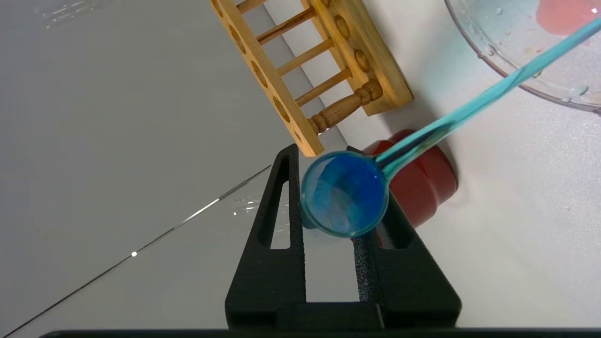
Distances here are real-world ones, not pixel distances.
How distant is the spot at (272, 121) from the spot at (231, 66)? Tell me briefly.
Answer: 0.093 metres or so.
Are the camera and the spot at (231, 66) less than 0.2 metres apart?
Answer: no
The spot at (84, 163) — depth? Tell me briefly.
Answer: I'd estimate 0.395 metres.
